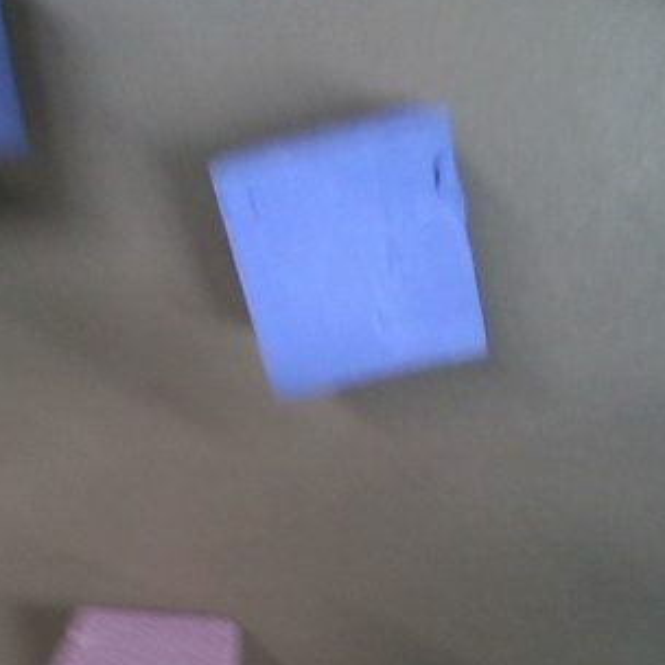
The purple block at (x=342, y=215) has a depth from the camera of 21.0 cm.
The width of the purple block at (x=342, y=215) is 5.7 cm.
